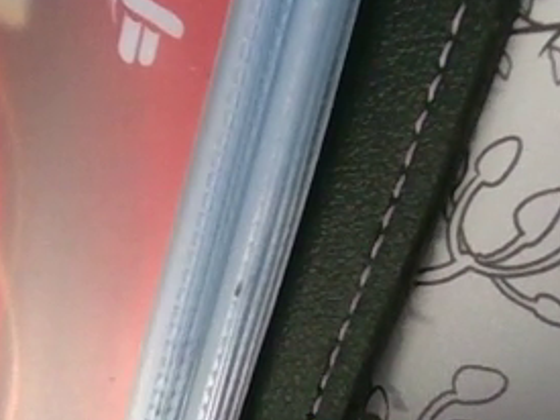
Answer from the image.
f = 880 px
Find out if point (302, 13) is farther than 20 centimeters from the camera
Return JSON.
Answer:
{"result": false}
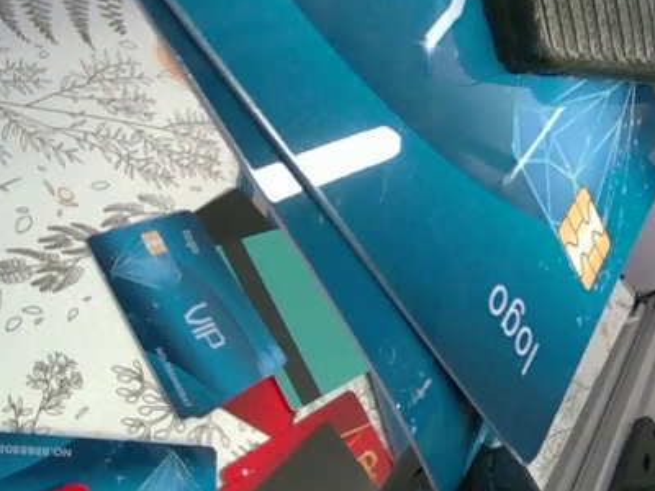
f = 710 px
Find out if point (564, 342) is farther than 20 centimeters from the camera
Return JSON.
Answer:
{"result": false}
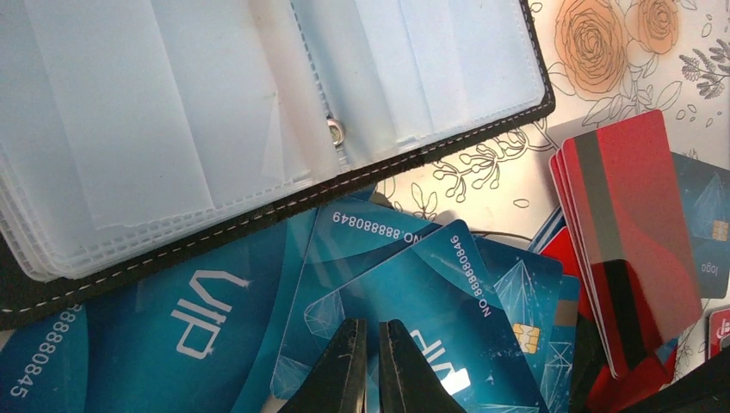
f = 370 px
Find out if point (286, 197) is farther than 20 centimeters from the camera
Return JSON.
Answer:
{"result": false}
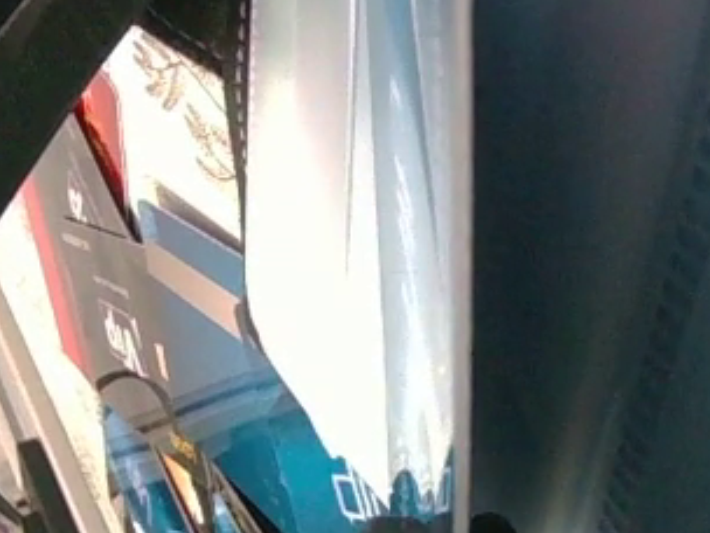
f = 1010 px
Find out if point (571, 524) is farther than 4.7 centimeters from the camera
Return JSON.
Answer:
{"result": true}
